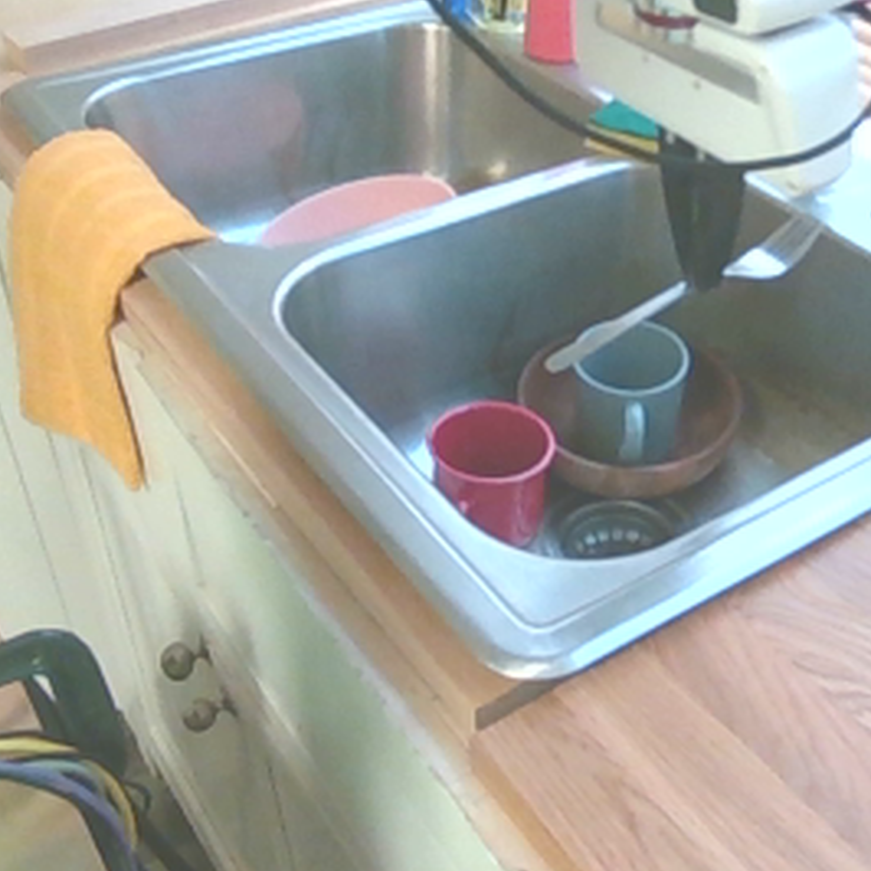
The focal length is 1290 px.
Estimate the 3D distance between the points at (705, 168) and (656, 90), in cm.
4.9
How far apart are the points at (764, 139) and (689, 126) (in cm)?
6.4
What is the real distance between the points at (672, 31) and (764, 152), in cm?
7.6
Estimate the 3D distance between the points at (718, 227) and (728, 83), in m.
0.103
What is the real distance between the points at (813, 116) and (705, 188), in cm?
10.8
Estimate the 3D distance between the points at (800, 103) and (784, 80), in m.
0.014
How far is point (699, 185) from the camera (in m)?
0.699
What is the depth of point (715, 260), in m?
0.729
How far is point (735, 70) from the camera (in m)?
0.620
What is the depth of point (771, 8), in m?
0.569
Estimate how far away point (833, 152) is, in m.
0.609
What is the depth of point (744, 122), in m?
0.625
